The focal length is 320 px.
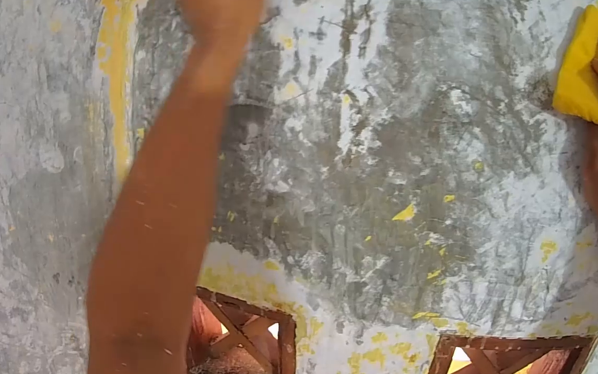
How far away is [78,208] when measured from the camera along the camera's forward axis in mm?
321

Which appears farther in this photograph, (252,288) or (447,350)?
(252,288)

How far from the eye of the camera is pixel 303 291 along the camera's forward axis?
320 millimetres

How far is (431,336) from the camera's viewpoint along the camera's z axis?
0.902ft

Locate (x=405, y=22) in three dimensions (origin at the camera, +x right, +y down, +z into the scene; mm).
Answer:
(90, -136, 233)

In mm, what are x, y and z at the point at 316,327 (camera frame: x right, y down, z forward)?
(20, 152, 324)

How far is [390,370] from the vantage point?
301mm

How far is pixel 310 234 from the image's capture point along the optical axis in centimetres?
30.5

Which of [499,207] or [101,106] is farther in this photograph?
[101,106]

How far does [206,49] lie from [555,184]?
0.312m

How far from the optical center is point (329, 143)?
0.917 feet

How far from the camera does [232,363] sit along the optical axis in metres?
0.465

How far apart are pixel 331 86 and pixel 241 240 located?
0.599ft

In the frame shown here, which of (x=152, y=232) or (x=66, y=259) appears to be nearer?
(x=152, y=232)

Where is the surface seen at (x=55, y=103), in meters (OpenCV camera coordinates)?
(-0.275, -0.091, 0.276)

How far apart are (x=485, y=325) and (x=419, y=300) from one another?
0.253 feet

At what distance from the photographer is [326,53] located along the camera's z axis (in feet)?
0.869

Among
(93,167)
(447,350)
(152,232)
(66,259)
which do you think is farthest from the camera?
(93,167)

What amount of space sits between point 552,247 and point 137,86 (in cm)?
49.1

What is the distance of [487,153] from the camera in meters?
0.231

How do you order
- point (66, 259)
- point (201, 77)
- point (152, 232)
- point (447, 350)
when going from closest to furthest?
point (152, 232) → point (201, 77) → point (447, 350) → point (66, 259)

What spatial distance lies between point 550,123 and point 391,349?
0.863 ft

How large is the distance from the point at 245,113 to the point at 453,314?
0.282 meters
